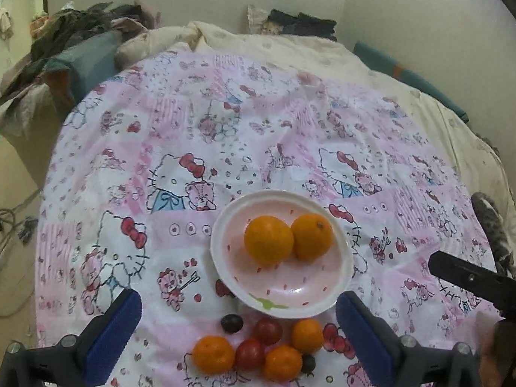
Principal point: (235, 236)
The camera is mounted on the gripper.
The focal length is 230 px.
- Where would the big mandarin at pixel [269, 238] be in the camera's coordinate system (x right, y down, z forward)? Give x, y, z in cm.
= 3.7, 1.5, 27.3
